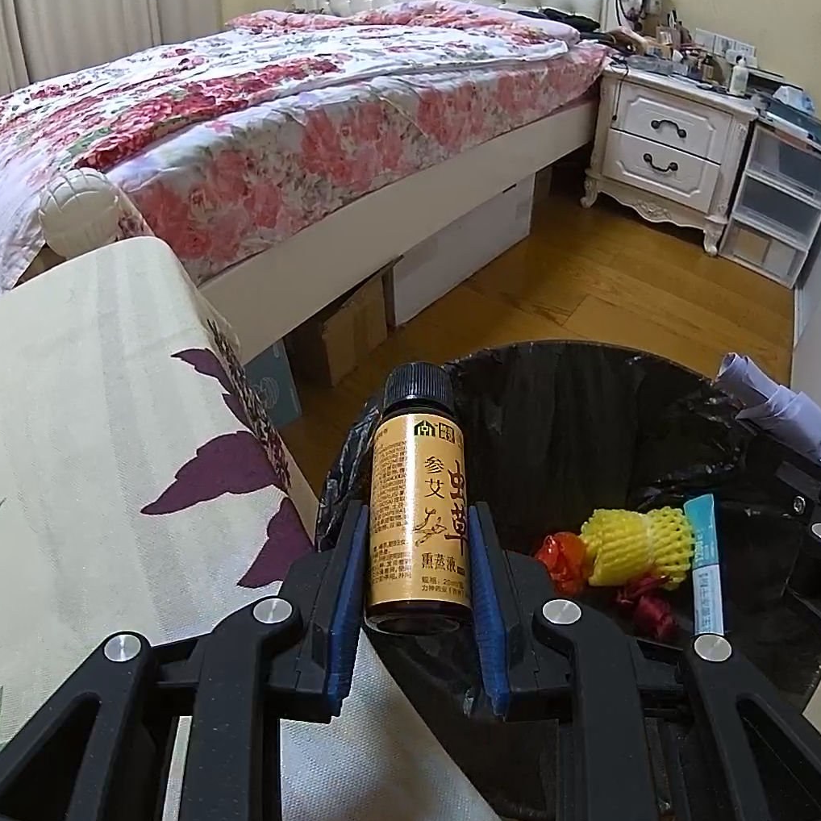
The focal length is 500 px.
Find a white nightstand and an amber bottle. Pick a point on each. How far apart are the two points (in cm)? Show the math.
White nightstand: at (669, 142), depth ≈ 133.5 cm
Amber bottle: at (414, 472), depth ≈ 11.4 cm
Gap across the image ≈ 118.2 cm
Depth gap = 133.5 - 11.4 = 122.1 cm
Total distance = √(gap across the image² + depth gap²) = √(118.2² + 122.1²) = 169.9 cm
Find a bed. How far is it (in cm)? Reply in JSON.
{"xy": [298, 116], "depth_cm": 60.7}
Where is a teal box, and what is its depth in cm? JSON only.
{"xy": [704, 561], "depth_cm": 25.8}
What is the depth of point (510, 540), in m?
0.30
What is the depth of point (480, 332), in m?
1.19
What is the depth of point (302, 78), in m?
0.66
